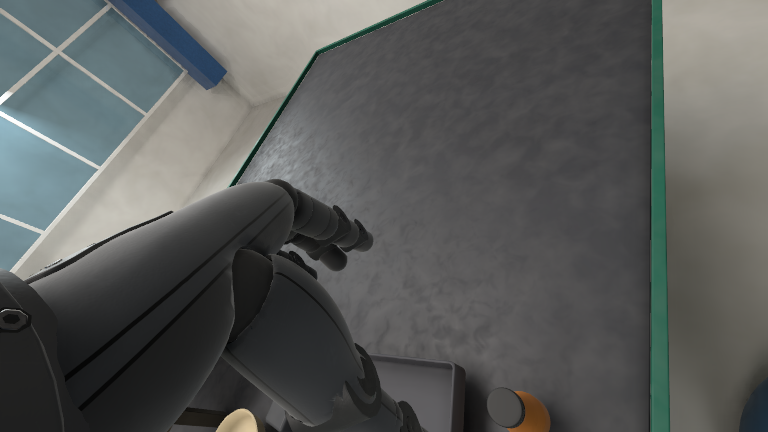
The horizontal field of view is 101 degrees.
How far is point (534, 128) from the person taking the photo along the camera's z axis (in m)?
0.648

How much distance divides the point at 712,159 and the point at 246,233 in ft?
5.775

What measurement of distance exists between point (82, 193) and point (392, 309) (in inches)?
159.76

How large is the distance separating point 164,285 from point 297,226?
0.085m

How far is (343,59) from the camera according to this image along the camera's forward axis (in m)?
1.411

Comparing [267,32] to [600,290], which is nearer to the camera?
[600,290]

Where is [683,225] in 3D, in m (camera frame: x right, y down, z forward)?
(1.105, 0.035, 1.173)

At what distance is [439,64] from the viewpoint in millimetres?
969

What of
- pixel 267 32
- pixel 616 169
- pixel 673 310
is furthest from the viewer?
pixel 267 32

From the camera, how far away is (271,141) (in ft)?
4.420

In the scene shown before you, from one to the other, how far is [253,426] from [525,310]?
525mm

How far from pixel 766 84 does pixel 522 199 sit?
154.4 centimetres

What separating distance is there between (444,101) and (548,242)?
503mm

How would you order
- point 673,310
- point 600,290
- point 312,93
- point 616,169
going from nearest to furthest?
point 600,290 → point 616,169 → point 673,310 → point 312,93

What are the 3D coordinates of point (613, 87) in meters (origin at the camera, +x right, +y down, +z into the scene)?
(0.434, -0.243, 0.601)

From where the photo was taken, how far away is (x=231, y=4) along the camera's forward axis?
3279 mm

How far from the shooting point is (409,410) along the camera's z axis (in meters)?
0.122

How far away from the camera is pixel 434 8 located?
1197 mm

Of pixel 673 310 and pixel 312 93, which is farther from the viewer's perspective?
pixel 312 93

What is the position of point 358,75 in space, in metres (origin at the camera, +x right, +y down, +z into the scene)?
(-0.099, -0.547, 1.237)

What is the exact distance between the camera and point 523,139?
648 millimetres

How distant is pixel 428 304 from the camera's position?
0.565 meters

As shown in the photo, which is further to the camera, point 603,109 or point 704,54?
point 704,54
